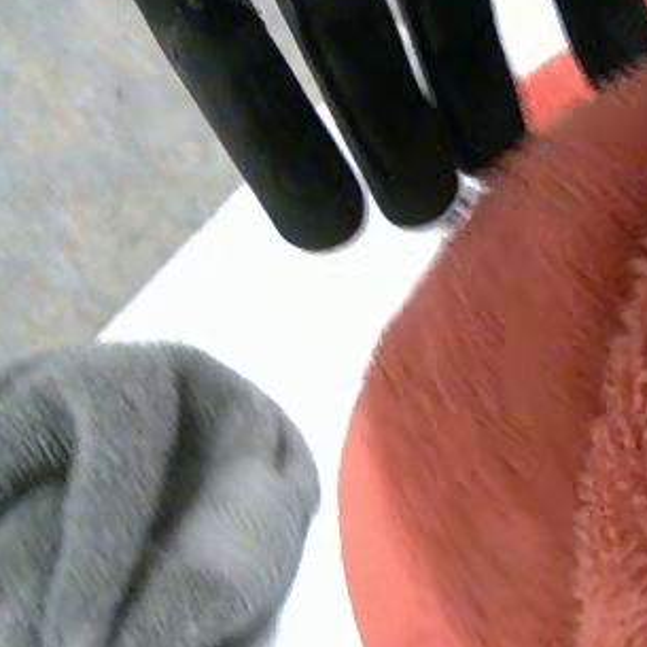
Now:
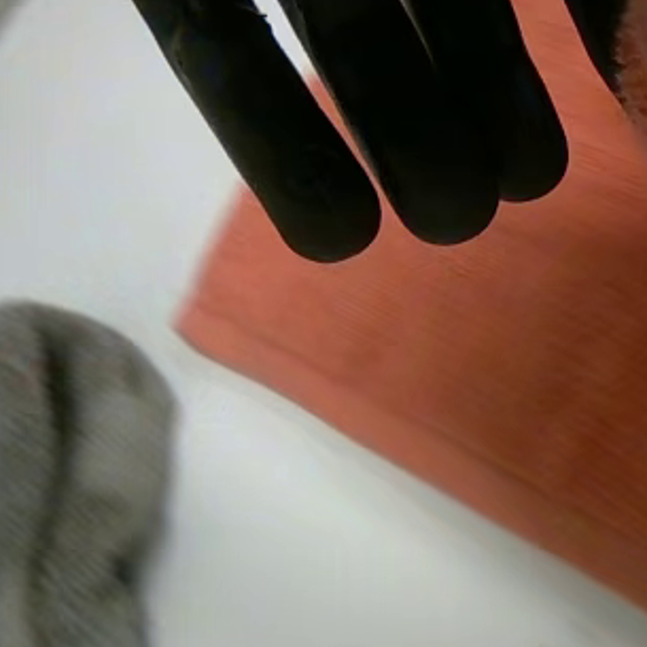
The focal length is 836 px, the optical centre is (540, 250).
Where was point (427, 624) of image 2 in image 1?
out of view
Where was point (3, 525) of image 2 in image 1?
[97, 575]
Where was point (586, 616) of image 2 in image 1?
out of view
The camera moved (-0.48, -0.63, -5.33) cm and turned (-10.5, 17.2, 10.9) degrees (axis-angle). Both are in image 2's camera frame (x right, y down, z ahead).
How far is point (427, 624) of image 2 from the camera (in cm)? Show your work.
Match in image 1: out of view, so can't triangulate
Depth ~ 23.4 cm
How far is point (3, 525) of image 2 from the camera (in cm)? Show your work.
Match in image 1: (97, 575)
Lens distortion: too large to triangulate
Depth ~ 24.3 cm
